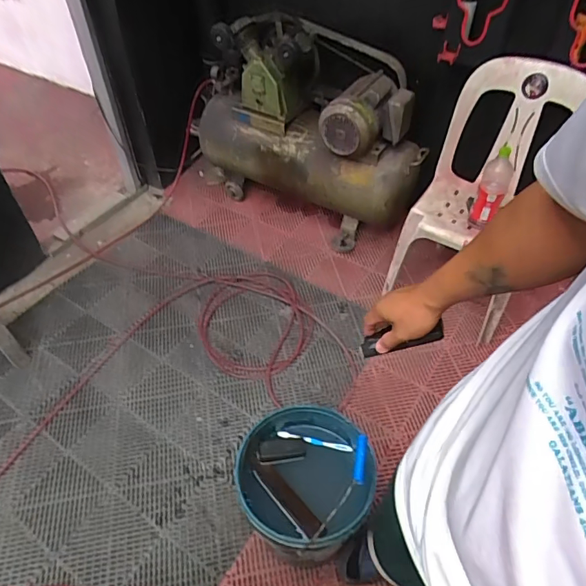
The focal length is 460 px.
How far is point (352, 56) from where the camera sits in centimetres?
186.4

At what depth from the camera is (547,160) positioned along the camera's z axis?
373 mm

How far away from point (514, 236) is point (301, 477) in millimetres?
824

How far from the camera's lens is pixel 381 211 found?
74.02 inches

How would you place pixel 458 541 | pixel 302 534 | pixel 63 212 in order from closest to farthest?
pixel 458 541 → pixel 302 534 → pixel 63 212

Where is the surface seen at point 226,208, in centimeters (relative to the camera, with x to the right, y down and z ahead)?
(-32.9, -41.8, 226.8)

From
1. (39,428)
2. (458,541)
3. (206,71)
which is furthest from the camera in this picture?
(206,71)

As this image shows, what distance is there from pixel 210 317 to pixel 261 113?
88.5 cm

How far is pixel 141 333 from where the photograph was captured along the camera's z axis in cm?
171.4

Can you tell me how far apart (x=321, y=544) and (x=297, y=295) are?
1.017 metres

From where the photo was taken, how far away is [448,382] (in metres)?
1.564

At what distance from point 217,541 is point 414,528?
869 mm

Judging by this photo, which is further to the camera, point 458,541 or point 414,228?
point 414,228

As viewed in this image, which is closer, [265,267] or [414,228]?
[414,228]

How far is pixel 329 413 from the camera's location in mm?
1137

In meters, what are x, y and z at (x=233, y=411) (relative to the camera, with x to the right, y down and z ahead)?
(-0.193, 0.382, 1.488)

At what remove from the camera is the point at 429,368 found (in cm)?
157.7

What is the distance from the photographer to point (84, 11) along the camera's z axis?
1.722 m

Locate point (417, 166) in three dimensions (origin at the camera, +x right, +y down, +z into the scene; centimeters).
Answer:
(44.3, -45.3, 164.4)

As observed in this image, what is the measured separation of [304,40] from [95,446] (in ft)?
5.423

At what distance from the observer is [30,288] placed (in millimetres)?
2004

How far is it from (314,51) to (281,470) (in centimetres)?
163.8

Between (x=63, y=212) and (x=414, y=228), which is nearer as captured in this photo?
(x=414, y=228)
